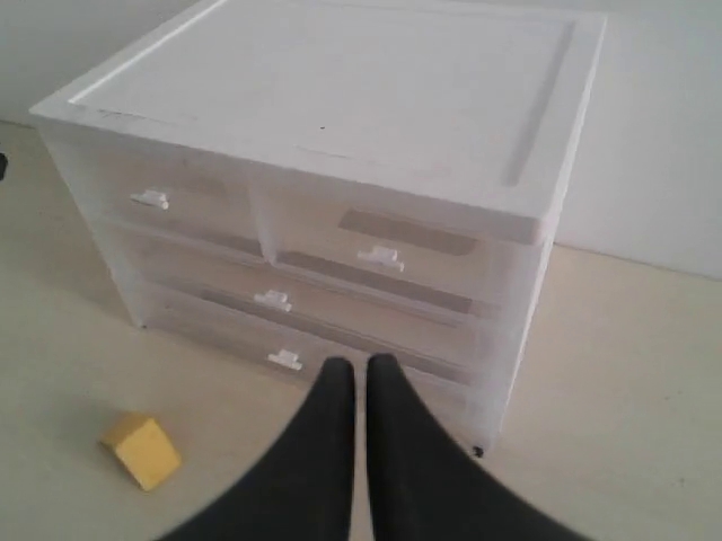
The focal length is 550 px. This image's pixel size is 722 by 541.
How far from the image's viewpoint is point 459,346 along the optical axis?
0.364 metres

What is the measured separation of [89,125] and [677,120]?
43.3cm

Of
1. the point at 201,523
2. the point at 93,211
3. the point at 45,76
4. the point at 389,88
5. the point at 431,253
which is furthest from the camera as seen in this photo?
the point at 45,76

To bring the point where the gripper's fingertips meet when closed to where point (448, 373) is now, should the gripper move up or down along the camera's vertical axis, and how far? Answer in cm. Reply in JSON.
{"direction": "down", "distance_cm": 5.6}

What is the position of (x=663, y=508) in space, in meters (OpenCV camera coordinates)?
(0.213, 0.183, 0.392)

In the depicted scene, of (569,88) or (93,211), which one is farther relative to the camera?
(93,211)

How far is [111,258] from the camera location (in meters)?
0.484

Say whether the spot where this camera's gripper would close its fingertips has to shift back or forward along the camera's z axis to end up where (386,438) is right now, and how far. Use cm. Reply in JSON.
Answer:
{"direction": "back", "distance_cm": 3.6}

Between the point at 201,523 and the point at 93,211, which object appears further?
the point at 93,211

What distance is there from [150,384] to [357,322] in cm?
22.2

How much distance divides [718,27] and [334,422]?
433 mm

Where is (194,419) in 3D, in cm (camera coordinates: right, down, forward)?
(-13.7, 14.4, 46.7)

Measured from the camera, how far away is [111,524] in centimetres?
40.9

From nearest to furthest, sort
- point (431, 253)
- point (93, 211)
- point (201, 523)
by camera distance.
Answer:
1. point (201, 523)
2. point (431, 253)
3. point (93, 211)

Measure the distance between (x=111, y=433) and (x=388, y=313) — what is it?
0.781ft

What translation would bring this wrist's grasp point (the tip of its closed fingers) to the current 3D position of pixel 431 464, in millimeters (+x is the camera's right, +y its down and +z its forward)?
(10, -2, -44)

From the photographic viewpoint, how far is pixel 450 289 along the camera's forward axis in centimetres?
33.4

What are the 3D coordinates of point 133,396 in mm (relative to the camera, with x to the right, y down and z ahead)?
(-197, 130, 489)

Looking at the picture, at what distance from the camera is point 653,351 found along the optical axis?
1.591 feet

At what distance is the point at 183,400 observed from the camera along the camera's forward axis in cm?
48.1

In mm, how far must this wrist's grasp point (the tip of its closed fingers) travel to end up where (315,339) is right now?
314

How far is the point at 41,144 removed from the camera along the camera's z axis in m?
0.817

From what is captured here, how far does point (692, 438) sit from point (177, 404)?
1.353 ft

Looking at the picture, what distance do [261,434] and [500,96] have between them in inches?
12.44

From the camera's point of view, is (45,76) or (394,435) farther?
(45,76)

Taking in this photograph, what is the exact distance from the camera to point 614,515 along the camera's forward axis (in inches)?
15.38

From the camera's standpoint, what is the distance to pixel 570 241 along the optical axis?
22.34 inches
